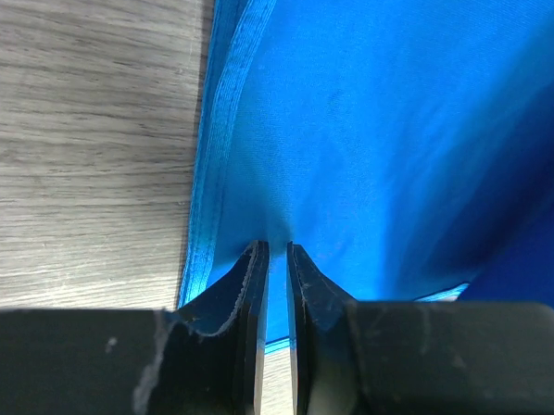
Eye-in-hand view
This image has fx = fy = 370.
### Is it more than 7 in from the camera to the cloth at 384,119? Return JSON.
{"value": false}

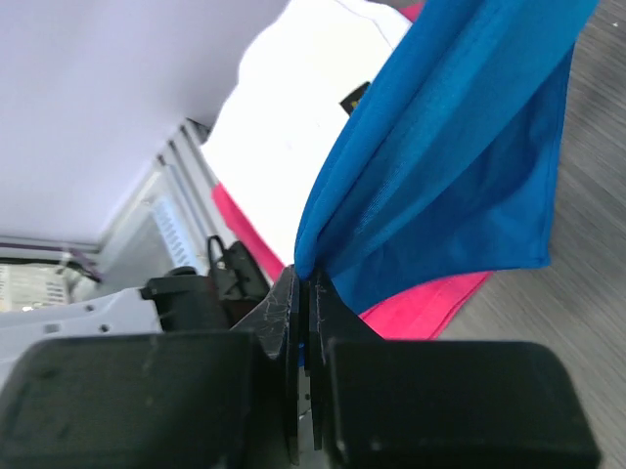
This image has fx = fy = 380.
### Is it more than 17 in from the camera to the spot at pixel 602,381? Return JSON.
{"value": false}

